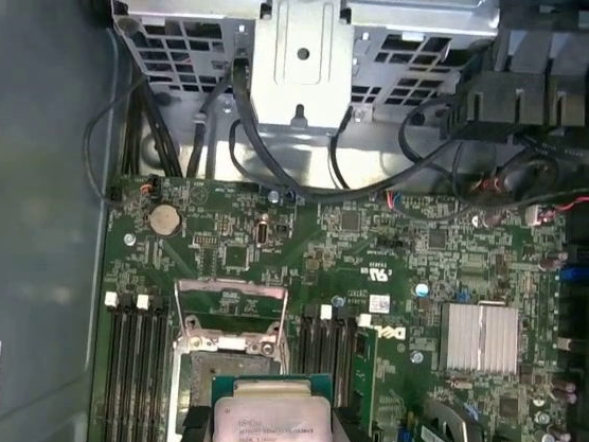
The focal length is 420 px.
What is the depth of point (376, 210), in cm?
28.0
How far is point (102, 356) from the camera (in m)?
0.277
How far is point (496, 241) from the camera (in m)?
0.276
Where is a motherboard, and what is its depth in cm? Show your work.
Location: (427, 317)
Endpoints: (98, 317), (555, 350)
Size in the image = √((555 - 98)² + (350 - 317)²) = 458 px
Real size ≈ 29.9 cm
Depth = focal length · real size / size in the image = 420 · 29.9 / 458 = 27.4 cm
